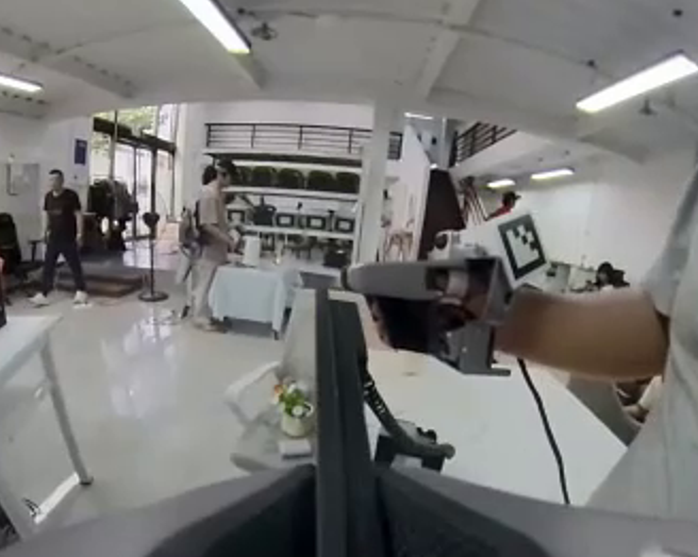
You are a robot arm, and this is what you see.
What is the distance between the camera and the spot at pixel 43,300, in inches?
approx. 122.1 in

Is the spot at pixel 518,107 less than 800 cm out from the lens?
yep

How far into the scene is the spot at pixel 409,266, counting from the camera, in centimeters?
approx. 25.0 cm

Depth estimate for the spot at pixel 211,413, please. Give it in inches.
approx. 67.2 in

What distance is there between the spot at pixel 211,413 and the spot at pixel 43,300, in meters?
approx. 3.435 m

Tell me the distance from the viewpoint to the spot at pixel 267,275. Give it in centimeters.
approx. 282.2 cm

